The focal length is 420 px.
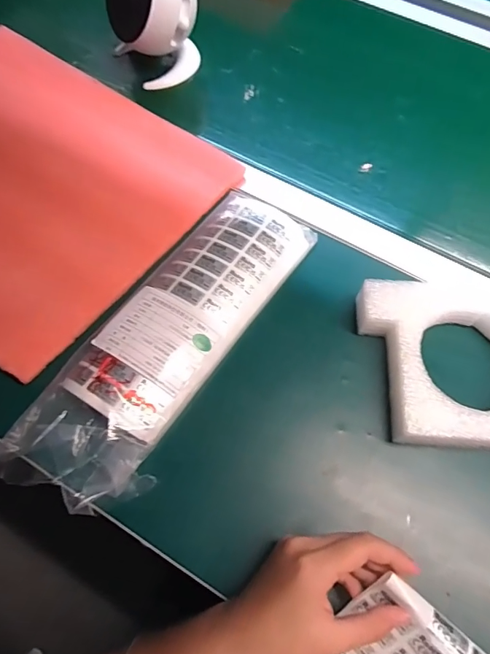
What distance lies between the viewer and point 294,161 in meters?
0.513

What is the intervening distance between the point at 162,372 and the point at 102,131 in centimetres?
35.2

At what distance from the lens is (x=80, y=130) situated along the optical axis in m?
0.542

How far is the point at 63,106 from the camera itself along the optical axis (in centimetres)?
54.6

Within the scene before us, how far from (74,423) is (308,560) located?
21.5 cm

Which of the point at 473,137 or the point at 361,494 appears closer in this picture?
the point at 361,494

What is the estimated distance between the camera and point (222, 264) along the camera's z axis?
1.374 feet

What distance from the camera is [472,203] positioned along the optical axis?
0.490 meters

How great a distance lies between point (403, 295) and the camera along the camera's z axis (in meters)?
0.391

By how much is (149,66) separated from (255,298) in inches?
17.14

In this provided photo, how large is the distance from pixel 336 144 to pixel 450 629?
507 mm

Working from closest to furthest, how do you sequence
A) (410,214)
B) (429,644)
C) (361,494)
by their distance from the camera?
(429,644), (361,494), (410,214)

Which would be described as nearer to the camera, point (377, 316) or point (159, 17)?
point (377, 316)

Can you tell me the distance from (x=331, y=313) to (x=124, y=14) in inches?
17.72

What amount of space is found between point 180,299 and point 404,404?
0.221m

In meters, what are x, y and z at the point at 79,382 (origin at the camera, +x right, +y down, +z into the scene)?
(-0.141, 0.048, 0.373)

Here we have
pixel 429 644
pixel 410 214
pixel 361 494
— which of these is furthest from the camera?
pixel 410 214

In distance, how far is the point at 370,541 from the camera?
0.269 meters

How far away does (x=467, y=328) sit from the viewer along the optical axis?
0.418 metres

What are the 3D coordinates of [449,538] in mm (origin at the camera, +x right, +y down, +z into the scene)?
(170, 175, 336)

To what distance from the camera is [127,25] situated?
54.0cm

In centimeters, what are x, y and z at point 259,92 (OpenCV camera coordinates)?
(2.1, -32.1, 58.4)
